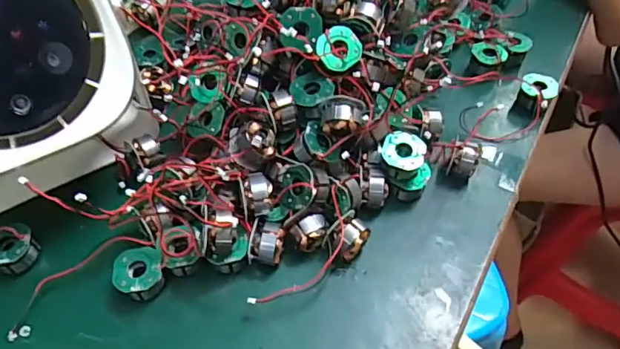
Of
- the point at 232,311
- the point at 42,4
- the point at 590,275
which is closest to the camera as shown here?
the point at 42,4

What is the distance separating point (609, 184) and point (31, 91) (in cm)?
77.5

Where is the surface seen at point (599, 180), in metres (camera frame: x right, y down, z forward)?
(0.436, 0.009, 0.748)

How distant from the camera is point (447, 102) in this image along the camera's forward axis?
0.45m

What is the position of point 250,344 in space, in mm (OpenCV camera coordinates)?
(-38, 109, 317)

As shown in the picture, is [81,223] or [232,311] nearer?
[232,311]

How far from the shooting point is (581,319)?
108.0 cm

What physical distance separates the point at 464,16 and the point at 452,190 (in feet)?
0.64

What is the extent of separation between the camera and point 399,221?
1.231ft

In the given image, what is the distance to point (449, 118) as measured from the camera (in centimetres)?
45.2

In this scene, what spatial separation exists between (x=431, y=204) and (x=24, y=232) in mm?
293

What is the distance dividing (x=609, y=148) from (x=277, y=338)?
644 millimetres

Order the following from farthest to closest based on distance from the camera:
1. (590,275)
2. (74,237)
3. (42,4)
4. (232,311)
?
(590,275), (74,237), (232,311), (42,4)

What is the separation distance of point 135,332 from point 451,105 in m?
0.32

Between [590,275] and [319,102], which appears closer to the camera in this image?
[319,102]

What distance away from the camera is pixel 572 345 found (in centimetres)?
106.4

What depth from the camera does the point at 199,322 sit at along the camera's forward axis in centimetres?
32.5

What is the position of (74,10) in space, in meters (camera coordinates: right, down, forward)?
(-0.141, -0.098, 0.298)

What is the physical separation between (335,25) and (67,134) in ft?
0.64

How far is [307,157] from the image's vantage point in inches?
13.87

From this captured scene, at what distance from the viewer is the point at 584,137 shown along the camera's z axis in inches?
28.52

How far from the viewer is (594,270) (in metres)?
1.21

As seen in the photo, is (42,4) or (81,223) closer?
(42,4)
